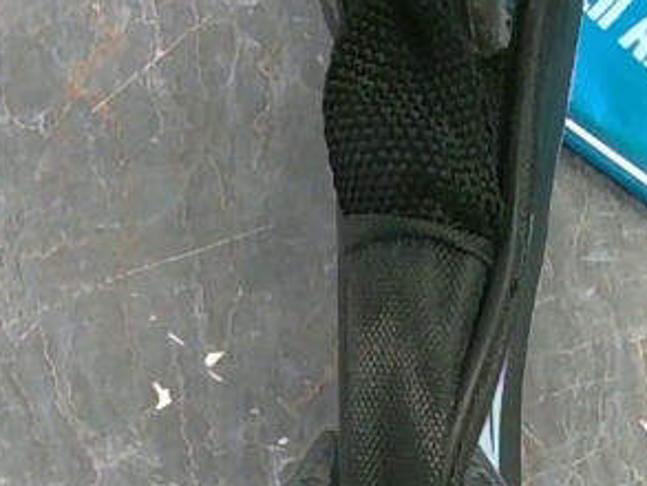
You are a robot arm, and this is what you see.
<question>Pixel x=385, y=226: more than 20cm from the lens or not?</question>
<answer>No.</answer>
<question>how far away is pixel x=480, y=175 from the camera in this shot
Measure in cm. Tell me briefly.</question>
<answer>Along the camera's viewing axis, pixel x=480, y=175 is 10.5cm out.</answer>
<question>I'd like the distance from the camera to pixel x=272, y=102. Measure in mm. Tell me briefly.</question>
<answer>Relative to the camera, pixel x=272, y=102 sits at a depth of 383mm.</answer>
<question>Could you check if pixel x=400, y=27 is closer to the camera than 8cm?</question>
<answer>No.</answer>
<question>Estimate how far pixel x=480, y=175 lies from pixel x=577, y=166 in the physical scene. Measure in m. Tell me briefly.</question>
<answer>The real-world distance between pixel x=577, y=166 and pixel x=480, y=175 is approximately 0.248m.</answer>
